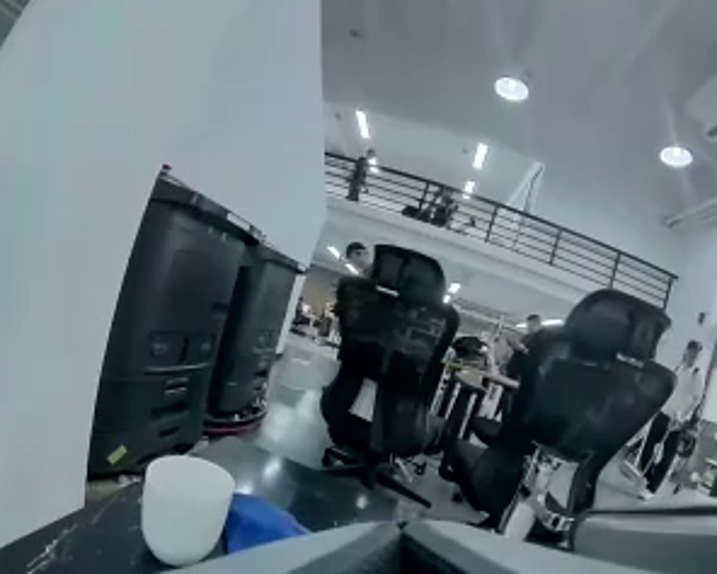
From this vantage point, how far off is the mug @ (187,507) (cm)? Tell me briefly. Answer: From the lens, the mug @ (187,507) is about 26.2 centimetres away.
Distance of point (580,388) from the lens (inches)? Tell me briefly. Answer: The camera is separated from point (580,388) by 35.1 inches.
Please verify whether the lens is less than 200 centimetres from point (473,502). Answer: Yes
